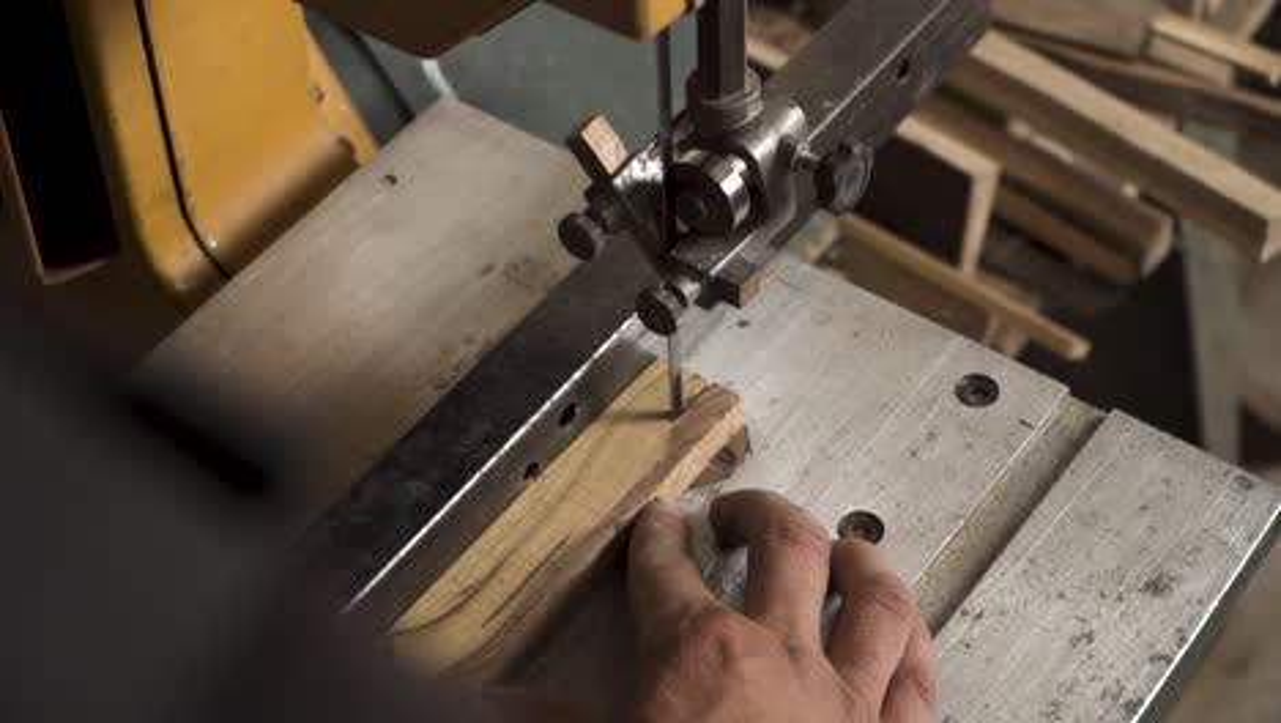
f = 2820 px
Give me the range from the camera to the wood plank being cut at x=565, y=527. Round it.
Roughly 123 centimetres.
